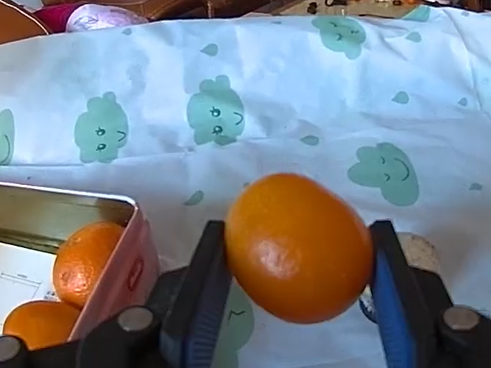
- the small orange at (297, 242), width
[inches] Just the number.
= 1.5
